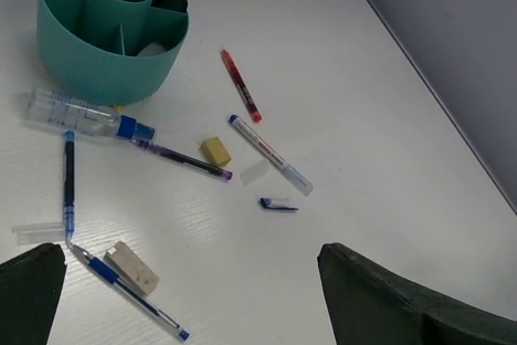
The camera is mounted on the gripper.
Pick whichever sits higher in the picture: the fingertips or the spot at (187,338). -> The fingertips
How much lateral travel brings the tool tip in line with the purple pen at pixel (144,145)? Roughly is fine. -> 6 cm to the left
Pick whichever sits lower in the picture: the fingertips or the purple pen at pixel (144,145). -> The fingertips
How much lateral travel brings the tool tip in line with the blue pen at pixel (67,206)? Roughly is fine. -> 12 cm to the left
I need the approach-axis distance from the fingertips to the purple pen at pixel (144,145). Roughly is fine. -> 26 cm
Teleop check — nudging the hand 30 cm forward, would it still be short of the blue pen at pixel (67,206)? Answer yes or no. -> No
